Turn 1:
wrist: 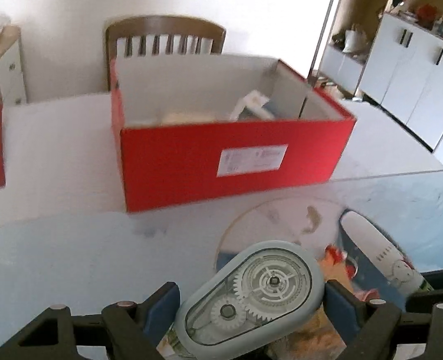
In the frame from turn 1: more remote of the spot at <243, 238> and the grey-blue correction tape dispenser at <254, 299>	The spot at <243, 238>
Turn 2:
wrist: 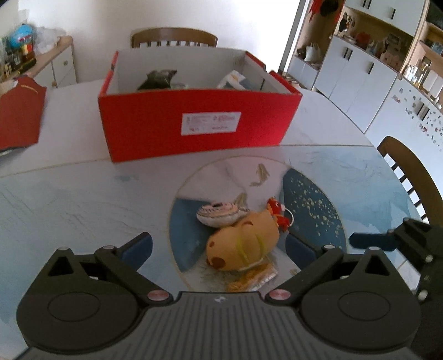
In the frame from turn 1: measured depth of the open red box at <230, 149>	31.8 cm
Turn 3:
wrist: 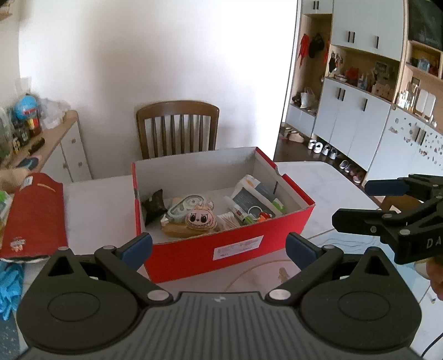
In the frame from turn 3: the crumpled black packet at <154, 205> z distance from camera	39.2 cm
